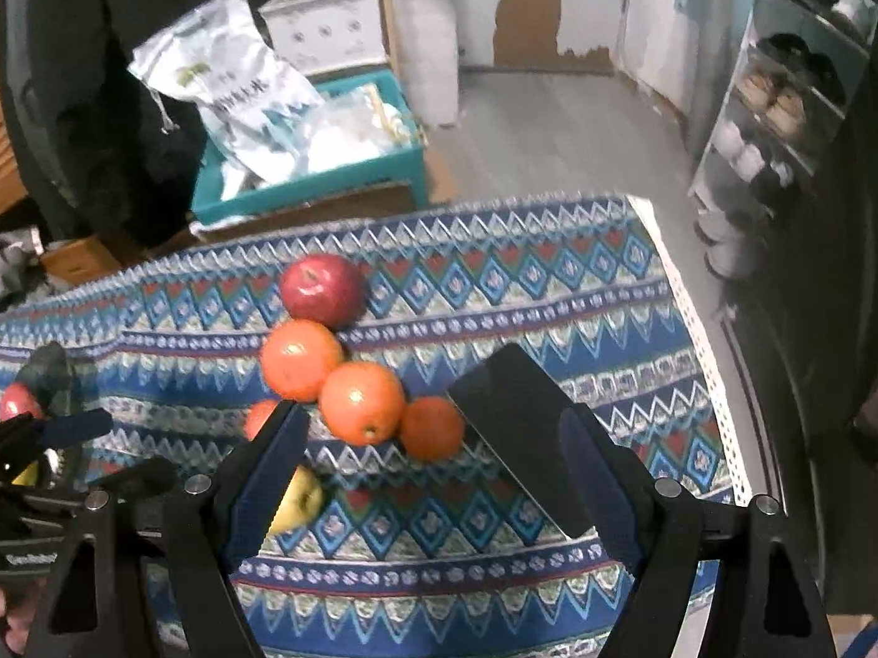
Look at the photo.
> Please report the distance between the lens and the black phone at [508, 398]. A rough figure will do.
29 centimetres
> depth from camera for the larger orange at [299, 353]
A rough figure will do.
27 centimetres
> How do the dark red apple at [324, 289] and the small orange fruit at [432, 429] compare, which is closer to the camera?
The small orange fruit
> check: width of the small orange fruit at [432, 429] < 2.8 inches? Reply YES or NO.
YES
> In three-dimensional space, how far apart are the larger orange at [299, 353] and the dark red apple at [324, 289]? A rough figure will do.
6 centimetres
